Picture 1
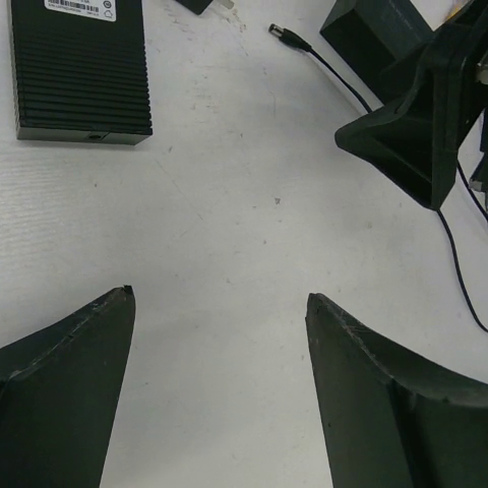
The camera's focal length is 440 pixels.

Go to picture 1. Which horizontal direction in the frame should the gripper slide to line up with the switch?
left
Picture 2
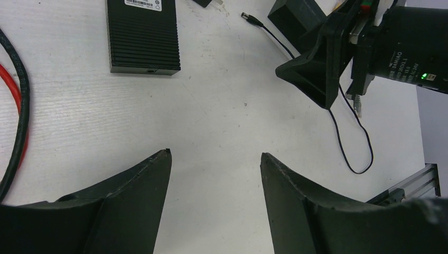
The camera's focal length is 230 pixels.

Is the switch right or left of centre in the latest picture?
left
